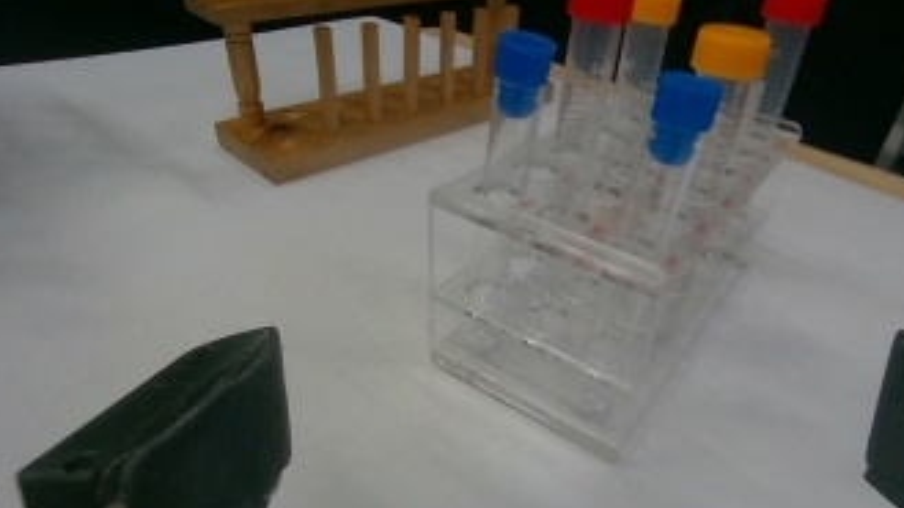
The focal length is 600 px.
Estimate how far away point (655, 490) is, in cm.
19.2
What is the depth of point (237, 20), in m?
0.303
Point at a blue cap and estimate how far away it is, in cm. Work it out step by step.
Pixel: (688, 94)
Opposite edges: (669, 162), (694, 75)
Apparent size = √((694 - 669)² + (162 - 75)²) = 91 px
True size ≈ 2.1 cm
Distance from the camera = focal length · true size / apparent size = 600 · 2.1 / 91 = 13.8 cm
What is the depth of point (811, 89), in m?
2.021
